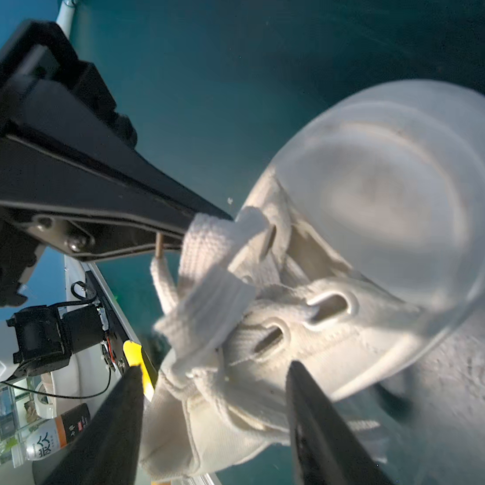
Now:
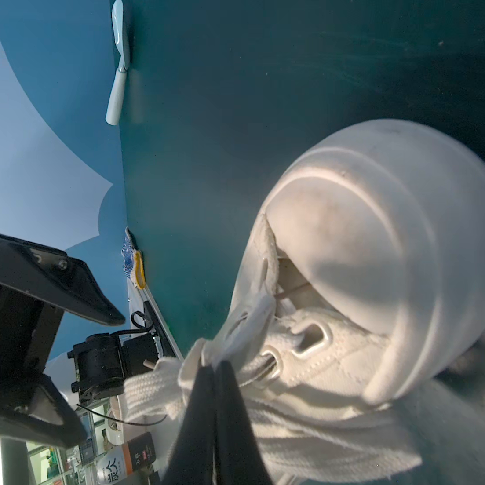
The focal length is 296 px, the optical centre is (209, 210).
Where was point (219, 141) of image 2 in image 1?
[197, 96]
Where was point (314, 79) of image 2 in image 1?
[328, 33]
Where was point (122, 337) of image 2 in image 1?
[61, 310]
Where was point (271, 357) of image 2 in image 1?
[276, 330]
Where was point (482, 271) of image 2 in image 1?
out of view
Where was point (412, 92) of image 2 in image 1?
[446, 56]
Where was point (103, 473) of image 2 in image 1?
[34, 449]
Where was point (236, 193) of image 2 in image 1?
[215, 156]
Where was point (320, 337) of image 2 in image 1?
[341, 308]
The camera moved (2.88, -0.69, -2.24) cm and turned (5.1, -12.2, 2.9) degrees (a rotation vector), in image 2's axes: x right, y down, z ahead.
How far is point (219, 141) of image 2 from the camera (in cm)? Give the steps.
In image 1: (197, 96)
Lens distortion: small, but non-square pixels can throw off triangulation
Depth ≈ 26.1 cm
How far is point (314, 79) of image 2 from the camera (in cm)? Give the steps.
In image 1: (328, 33)
Lens distortion: small, but non-square pixels can throw off triangulation
Depth ≈ 16.1 cm
